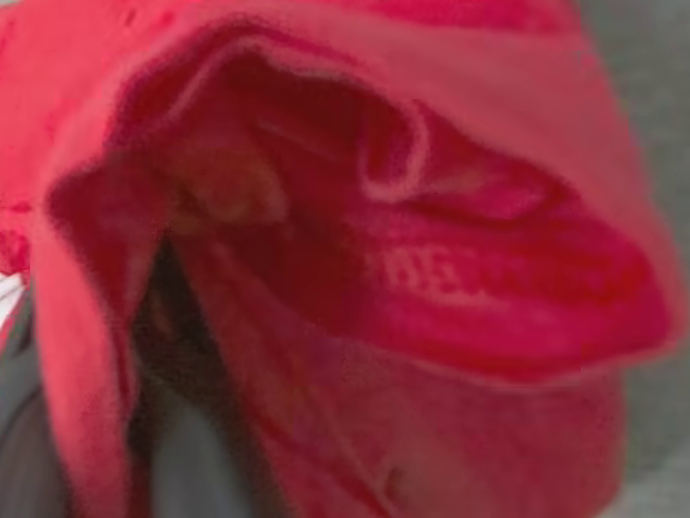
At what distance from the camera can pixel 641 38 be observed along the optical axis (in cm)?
15.5

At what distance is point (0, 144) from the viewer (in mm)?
233

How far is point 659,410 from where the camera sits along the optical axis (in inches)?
6.42

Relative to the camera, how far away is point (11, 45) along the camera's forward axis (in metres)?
0.23
